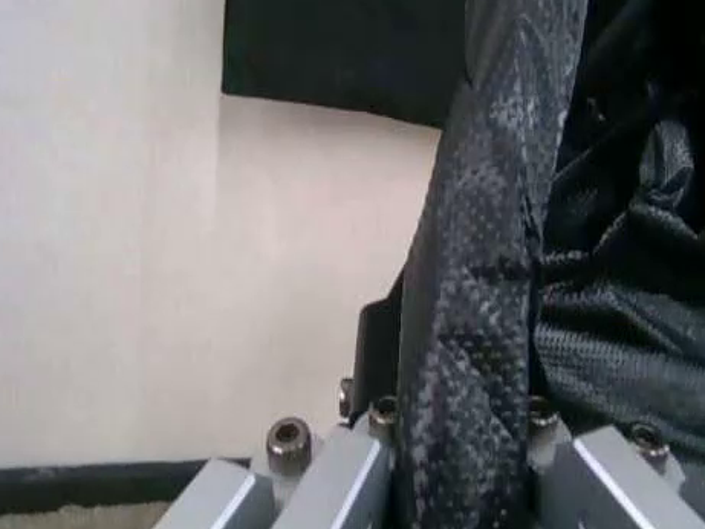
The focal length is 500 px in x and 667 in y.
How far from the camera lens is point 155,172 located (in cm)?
41.4

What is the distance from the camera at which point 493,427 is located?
0.09 m

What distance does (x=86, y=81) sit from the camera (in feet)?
1.22

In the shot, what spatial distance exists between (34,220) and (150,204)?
8.7 cm

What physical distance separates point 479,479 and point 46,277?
450 millimetres

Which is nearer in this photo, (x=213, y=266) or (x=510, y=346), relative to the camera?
(x=510, y=346)

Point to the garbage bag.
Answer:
(467, 382)

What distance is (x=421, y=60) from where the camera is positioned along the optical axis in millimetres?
394

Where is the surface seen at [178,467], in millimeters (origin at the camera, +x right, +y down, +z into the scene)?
(-202, 177, 584)

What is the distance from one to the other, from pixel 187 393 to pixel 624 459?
51.7 cm

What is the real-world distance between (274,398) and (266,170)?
22.3 cm

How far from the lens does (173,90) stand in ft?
1.27

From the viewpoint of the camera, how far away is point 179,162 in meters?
0.41

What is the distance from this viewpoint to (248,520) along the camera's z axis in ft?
0.26

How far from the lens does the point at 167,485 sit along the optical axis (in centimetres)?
59.1

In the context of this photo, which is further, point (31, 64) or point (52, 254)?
point (52, 254)

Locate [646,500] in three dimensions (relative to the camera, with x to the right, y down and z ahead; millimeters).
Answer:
(42, 25, 66)

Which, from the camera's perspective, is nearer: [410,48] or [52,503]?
[410,48]
